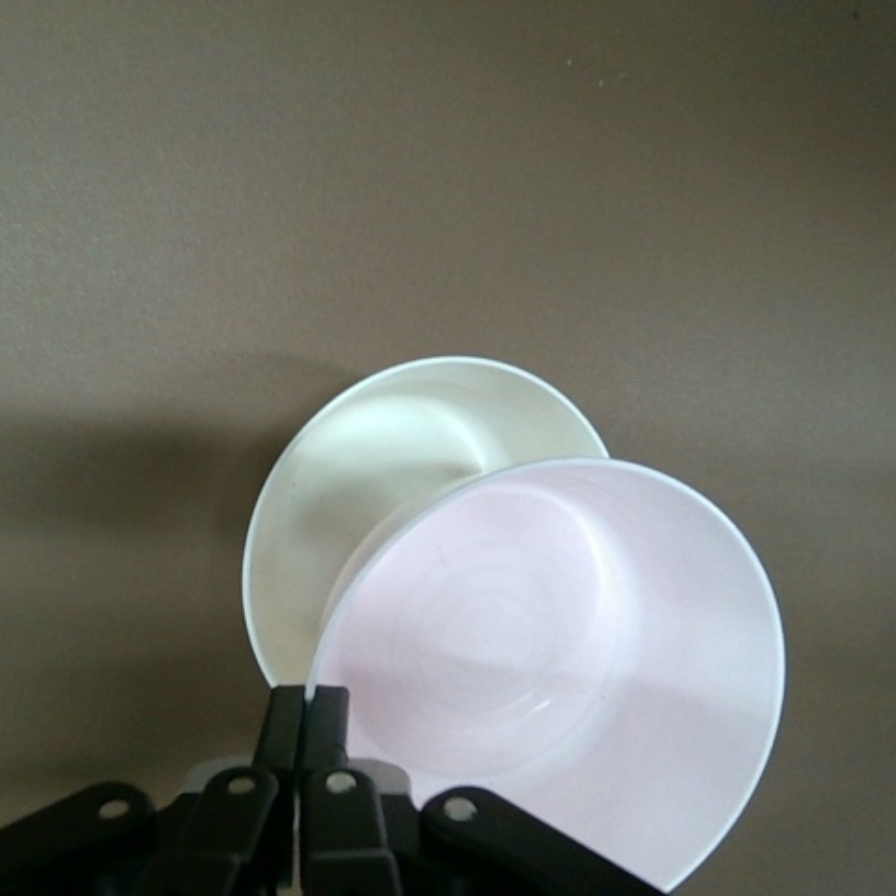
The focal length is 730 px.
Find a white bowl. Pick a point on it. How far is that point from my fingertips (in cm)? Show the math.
Where the fingertips would meet: at (307, 729), depth ~ 16.4 cm
White bowl: at (366, 486), depth ~ 24.5 cm
Ahead = object depth - fingertip depth = 24.5 - 16.4 = 8.1 cm
Right of the fingertips ~ 1.5 cm
Down from the fingertips ~ -5.2 cm
Total distance = sqrt(ahead**2 + right**2 + down**2) = sqrt(8.1**2 + 1.5**2 + (-5.2)**2) = 9.7 cm
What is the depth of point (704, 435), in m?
0.291
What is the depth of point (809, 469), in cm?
31.2
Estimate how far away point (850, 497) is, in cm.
32.3
